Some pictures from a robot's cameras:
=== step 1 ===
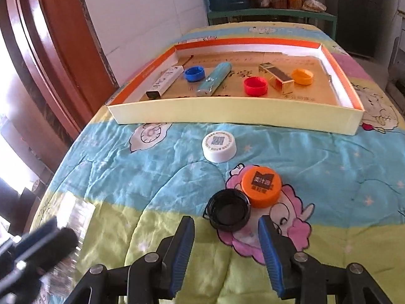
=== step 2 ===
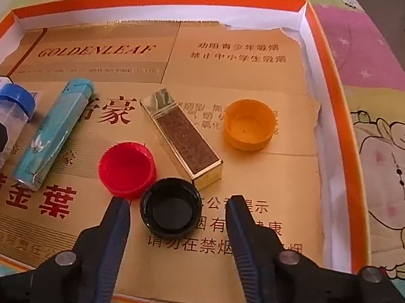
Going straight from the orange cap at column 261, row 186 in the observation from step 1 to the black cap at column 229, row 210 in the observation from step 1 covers 3 cm.
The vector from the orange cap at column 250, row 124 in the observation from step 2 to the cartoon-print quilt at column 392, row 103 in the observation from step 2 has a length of 12 cm.
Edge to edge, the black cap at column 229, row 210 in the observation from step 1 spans 3 cm.
